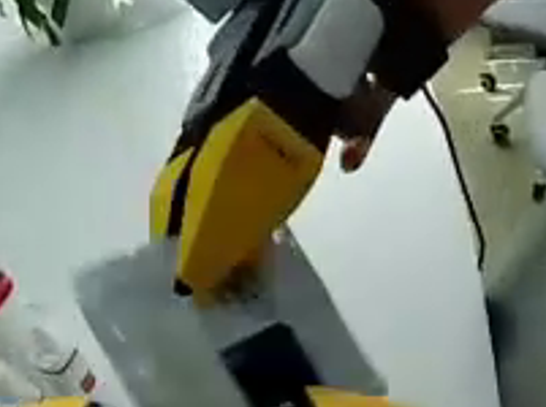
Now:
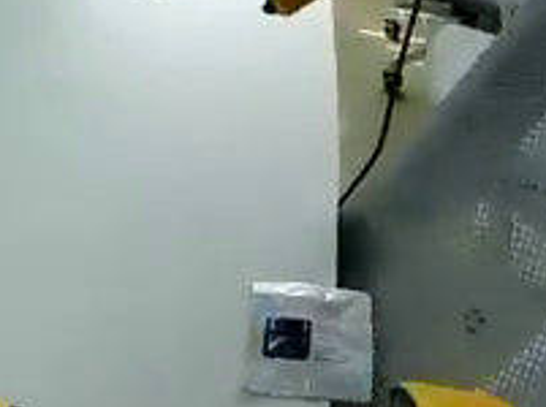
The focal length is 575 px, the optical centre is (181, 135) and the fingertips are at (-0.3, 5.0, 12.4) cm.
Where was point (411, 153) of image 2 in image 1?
[524, 248]
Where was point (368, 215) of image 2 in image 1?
[504, 298]
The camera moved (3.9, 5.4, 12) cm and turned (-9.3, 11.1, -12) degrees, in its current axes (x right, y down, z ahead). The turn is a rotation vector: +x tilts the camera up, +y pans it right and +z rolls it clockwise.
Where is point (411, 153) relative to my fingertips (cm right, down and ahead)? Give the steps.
Match in image 1: (524, 248)
Lens distortion: too large to triangulate
Estimated depth ≈ 29.0 cm
Right of the camera ≈ 12.3 cm
Down from the camera ≈ 1.0 cm
From the fingertips = (right, down, depth) - fingertips = (12.3, 1.0, 29.0) - (-0.3, 5.0, 12.4) = (12.6, -4.0, 16.6) cm
Would closing now pinch that exact spot? no
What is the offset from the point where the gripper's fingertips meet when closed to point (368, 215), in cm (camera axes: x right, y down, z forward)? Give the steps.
Match in image 1: (504, 298)
Lens distortion: too large to triangulate
Estimated depth ≈ 31.2 cm
Right of the camera ≈ 10.6 cm
Down from the camera ≈ 4.6 cm
From the fingertips = (right, down, depth) - fingertips = (10.6, 4.6, 31.2) - (-0.3, 5.0, 12.4) = (10.9, -0.4, 18.8) cm
Would closing now pinch that exact spot? no
